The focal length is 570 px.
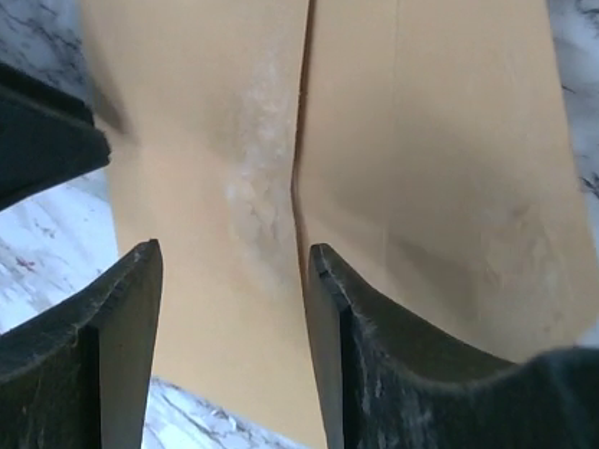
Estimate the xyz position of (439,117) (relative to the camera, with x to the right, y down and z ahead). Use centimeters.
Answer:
(3.5, -2.7, 14.3)

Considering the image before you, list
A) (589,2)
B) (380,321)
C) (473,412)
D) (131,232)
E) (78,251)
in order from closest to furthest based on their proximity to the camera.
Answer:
(473,412)
(380,321)
(589,2)
(131,232)
(78,251)

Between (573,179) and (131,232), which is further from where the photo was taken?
(131,232)

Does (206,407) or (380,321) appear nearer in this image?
(380,321)

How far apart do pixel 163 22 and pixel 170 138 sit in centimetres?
3.9

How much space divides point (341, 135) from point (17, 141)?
0.313 feet

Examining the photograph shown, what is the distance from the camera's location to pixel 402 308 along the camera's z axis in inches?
3.98

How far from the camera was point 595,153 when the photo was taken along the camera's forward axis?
5.17 inches

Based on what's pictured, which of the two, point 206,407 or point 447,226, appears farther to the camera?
point 206,407

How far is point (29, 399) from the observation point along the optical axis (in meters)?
0.07

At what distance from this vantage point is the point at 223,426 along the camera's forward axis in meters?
0.25

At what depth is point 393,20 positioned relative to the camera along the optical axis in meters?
0.14

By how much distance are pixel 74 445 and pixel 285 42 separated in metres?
0.11

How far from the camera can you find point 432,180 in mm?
152

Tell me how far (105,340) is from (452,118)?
9.7 cm

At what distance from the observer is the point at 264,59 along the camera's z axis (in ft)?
0.52

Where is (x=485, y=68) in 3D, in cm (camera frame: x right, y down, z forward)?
(4.3, -3.7, 13.3)

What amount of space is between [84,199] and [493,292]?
6.26 inches

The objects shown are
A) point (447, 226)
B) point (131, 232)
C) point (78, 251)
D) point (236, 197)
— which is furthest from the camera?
point (78, 251)

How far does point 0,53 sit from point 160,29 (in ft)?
0.29

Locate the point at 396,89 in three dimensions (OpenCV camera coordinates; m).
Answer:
(0.025, -0.035, 0.145)

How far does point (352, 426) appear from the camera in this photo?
8.9 cm

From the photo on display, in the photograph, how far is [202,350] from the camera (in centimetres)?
23.0
